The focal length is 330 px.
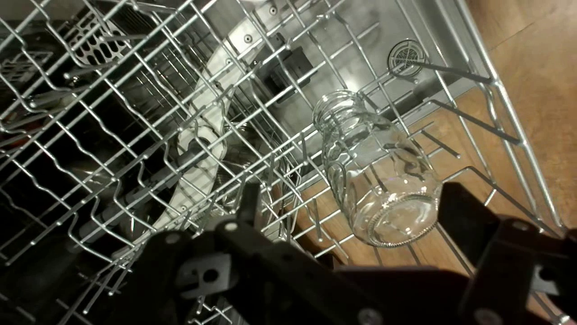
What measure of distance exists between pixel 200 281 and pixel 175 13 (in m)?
0.31

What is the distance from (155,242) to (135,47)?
31.5cm

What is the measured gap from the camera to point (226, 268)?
0.11 meters

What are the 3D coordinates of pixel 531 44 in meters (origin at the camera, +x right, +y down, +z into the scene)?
(0.661, -0.324, 0.907)

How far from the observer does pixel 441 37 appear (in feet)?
2.30

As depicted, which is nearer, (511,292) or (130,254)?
(511,292)

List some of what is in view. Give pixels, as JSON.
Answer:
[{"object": "glass jar", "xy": [378, 171]}]

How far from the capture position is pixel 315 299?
76mm

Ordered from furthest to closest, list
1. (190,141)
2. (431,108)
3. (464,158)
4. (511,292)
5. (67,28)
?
(464,158) > (431,108) > (67,28) > (190,141) > (511,292)

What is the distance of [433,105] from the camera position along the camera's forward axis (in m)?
0.76

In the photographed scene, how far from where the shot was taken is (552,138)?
99.9 cm

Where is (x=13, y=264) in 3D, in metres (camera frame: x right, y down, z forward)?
(-0.329, 0.121, 0.393)

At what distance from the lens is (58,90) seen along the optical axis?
363 mm

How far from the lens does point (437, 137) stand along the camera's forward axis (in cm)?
101.5

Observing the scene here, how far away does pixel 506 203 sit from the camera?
3.550 feet

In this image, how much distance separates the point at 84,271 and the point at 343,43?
639 mm

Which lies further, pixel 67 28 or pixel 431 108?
pixel 431 108

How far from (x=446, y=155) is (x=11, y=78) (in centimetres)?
106.0
